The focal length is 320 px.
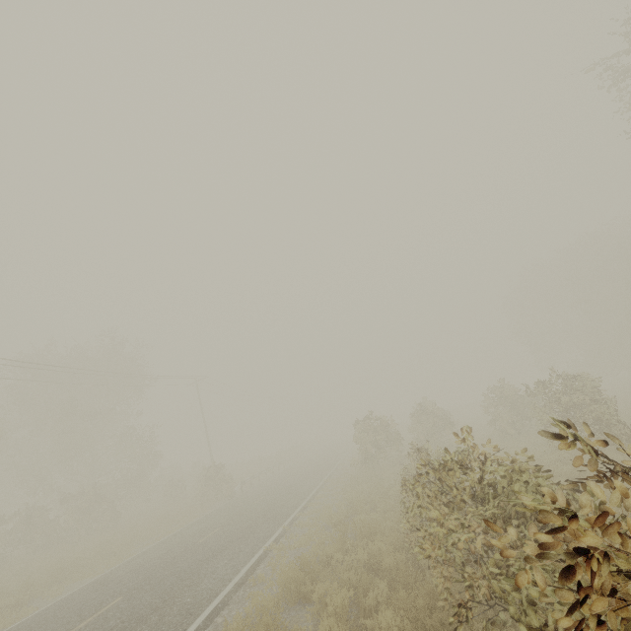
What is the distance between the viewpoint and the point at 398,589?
6391 millimetres

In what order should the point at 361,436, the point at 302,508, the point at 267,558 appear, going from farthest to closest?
the point at 361,436
the point at 302,508
the point at 267,558

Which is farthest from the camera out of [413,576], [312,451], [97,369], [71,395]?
[312,451]

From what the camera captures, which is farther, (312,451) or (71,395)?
(312,451)

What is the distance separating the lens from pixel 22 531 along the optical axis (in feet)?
67.6

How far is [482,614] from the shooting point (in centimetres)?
563

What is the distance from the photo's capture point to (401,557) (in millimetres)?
7309

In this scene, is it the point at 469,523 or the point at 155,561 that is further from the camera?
the point at 155,561

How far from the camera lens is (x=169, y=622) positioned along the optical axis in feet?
24.1

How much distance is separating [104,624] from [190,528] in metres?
9.28

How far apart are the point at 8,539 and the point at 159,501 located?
1325 cm

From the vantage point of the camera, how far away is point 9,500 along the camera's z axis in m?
33.2

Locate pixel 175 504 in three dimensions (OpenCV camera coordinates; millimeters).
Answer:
(-11919, 16018, 26766)

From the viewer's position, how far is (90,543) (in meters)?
18.7

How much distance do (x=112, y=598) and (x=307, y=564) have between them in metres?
6.50

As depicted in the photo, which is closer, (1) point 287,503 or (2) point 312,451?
(1) point 287,503

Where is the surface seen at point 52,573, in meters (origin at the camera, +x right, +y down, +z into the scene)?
(-11.57, 11.35, 13.89)

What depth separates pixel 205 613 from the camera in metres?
7.45

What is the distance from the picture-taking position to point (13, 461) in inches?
1077

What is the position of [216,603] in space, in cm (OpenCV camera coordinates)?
(-246, 715, 782)
